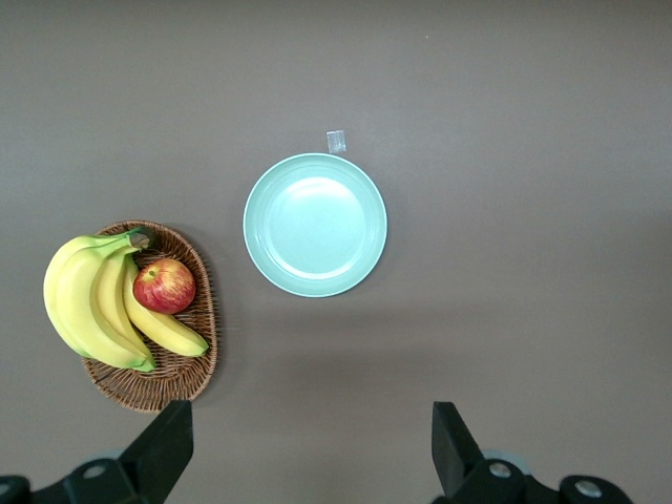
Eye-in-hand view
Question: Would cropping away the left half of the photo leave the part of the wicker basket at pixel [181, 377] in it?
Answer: no

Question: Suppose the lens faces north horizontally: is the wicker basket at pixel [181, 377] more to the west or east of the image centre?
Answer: west

